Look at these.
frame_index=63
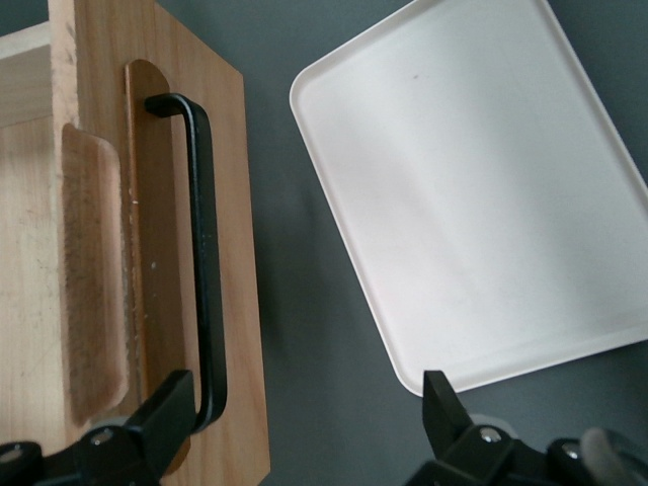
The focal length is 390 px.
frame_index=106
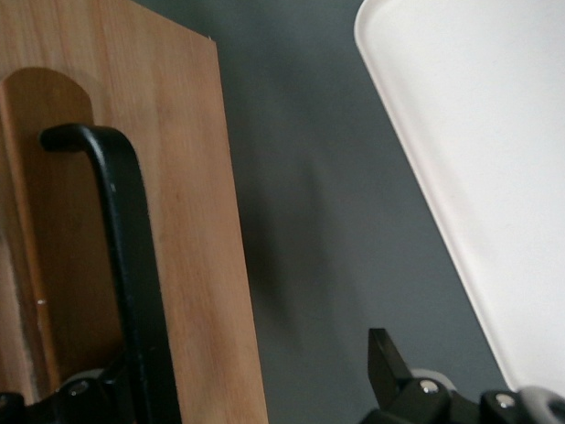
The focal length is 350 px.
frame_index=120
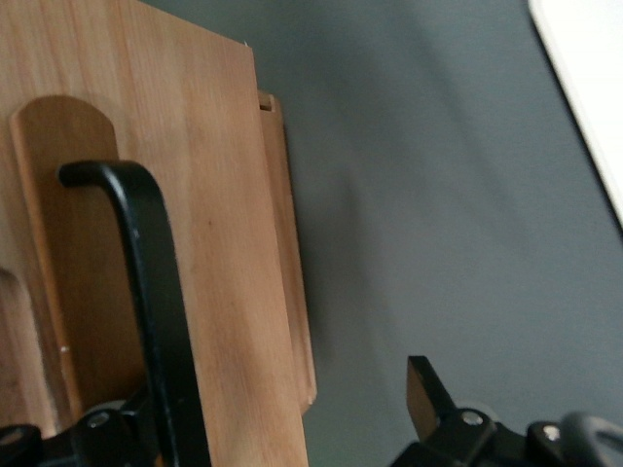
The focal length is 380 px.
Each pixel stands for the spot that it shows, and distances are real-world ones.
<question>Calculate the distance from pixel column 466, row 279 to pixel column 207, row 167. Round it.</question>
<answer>25 centimeters</answer>
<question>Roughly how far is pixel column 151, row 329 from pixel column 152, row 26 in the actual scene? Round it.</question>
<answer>13 centimeters</answer>
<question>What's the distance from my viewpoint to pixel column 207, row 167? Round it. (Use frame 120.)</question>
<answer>18 centimeters</answer>
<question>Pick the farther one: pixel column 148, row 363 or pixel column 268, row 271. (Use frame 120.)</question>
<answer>pixel column 268, row 271</answer>
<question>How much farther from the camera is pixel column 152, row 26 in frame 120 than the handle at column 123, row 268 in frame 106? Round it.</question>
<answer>6 centimeters</answer>
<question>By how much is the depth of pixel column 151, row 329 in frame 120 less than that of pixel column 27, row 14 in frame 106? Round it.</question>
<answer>3 centimeters</answer>
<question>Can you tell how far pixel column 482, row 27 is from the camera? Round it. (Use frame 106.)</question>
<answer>29 centimeters</answer>
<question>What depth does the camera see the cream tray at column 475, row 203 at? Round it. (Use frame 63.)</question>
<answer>40 centimeters</answer>
